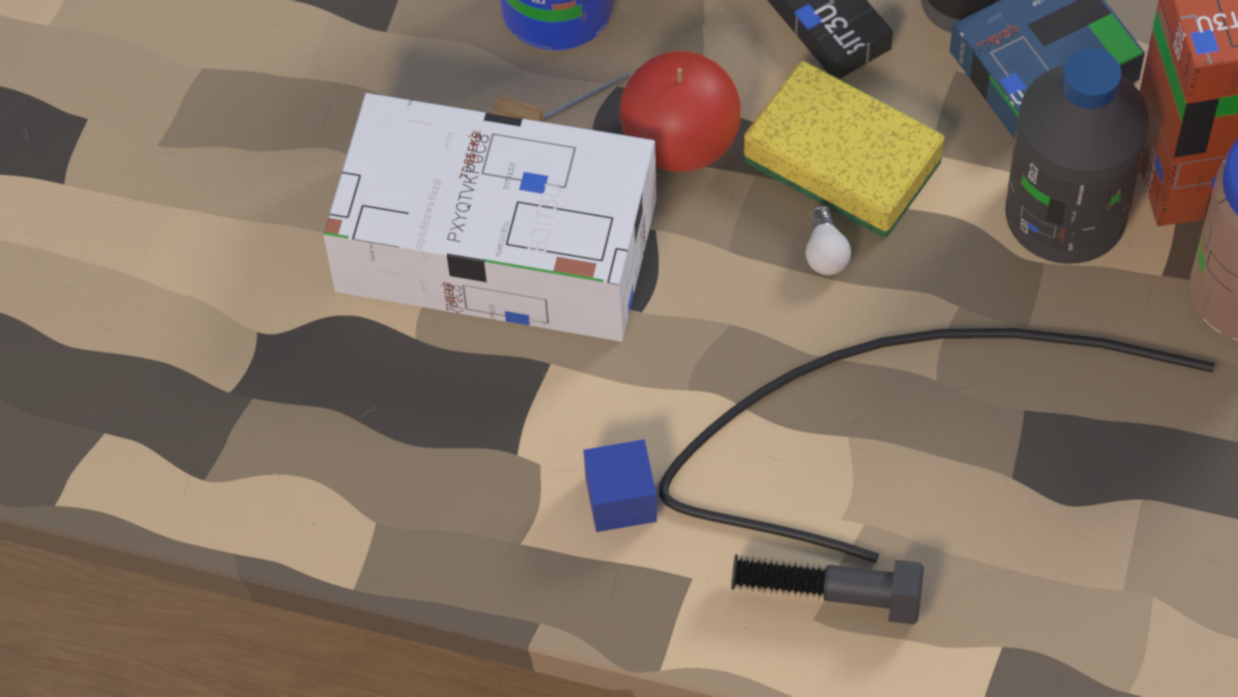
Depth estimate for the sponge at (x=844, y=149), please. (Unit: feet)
5.9
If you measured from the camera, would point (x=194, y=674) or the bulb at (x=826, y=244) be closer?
bulb at (x=826, y=244)
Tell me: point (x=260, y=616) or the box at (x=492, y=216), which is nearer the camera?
box at (x=492, y=216)
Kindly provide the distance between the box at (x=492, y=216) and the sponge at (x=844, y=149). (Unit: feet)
0.7
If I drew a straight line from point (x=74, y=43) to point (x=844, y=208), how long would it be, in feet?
1.5
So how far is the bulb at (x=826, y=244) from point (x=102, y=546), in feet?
1.4
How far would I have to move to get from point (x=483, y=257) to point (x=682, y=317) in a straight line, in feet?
0.4
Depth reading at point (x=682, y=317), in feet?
5.9
